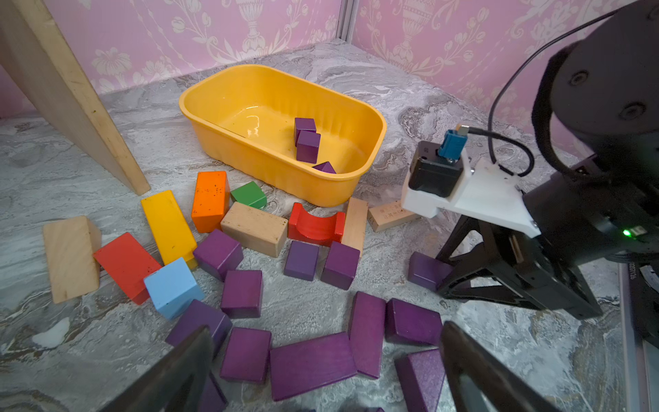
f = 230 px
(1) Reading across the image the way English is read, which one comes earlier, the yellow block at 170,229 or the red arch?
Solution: the yellow block
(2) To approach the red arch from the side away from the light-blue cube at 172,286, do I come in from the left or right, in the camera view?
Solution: right
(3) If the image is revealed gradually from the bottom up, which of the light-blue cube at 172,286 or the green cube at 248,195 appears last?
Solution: the green cube
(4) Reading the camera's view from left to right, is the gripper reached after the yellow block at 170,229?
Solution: yes
